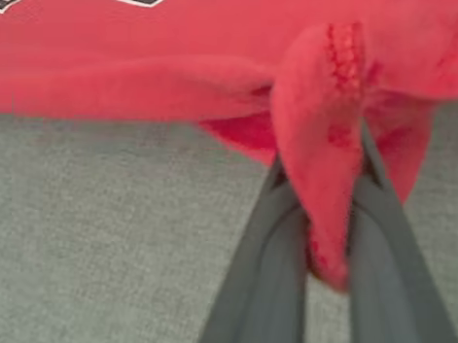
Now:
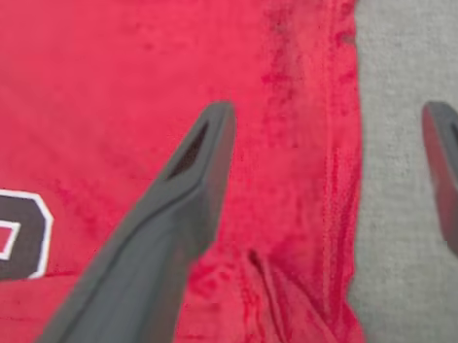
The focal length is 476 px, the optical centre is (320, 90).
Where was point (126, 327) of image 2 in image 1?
on the gripper
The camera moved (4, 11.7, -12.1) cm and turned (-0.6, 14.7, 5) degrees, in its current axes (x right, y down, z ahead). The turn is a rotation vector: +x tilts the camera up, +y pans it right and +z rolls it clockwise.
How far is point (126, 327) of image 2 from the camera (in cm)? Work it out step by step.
In image 1: it moves with the camera, so can't triangulate
Depth by eye ≈ 6.1 cm
